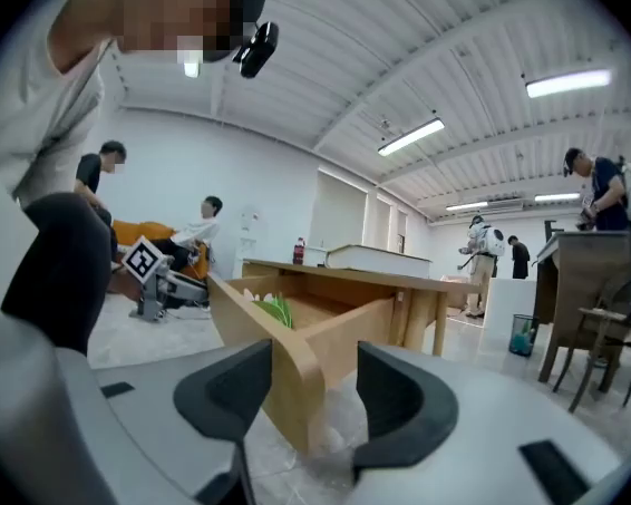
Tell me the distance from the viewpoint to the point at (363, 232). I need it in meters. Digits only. 4.07
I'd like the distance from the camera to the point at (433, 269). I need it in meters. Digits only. 4.95
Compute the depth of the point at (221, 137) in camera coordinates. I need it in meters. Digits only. 2.41
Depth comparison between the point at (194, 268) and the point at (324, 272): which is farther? point at (194, 268)
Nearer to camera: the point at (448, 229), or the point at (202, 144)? point at (202, 144)
